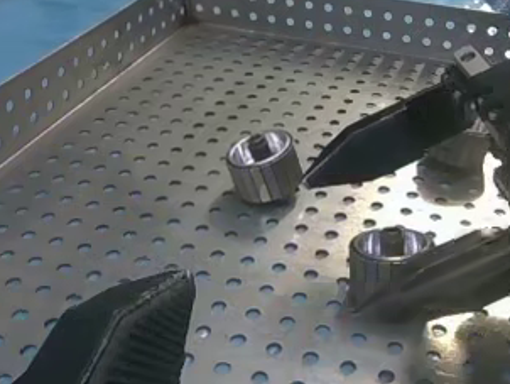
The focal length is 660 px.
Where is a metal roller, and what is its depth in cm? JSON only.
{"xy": [265, 168], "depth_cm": 31.5}
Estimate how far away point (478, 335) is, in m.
0.261
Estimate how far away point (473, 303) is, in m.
0.239
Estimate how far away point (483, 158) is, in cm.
35.8
